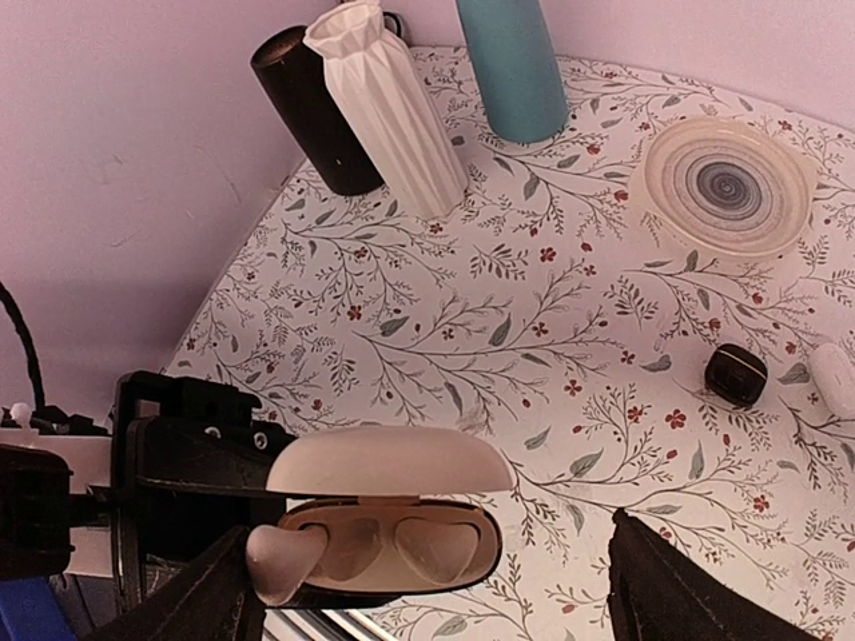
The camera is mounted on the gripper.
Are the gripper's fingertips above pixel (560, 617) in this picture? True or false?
True.
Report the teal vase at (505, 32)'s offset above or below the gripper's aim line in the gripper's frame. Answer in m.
The up/down offset of the teal vase at (505, 32) from the tool axis, in the gripper frame, is 0.174 meters up.
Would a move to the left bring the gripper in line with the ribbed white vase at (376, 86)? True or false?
true
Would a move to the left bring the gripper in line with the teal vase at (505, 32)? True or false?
false
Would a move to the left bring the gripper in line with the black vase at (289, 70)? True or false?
true
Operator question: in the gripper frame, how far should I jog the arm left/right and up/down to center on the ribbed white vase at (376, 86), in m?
The gripper should go 0.044 meters to the left and 0.115 meters up.
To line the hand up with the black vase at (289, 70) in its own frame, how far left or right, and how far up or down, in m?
Aligning the claw with the black vase at (289, 70) in gripper coordinates takes 0.136 meters to the left and 0.142 meters up.
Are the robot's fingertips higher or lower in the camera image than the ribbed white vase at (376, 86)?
The robot's fingertips are lower in the camera image.
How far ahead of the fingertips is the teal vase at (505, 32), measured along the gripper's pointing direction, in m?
0.383 meters from the fingertips.
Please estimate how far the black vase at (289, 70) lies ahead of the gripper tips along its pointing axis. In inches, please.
About 15.3 inches, forward only.
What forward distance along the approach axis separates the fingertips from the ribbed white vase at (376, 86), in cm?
32.6 centimeters more.
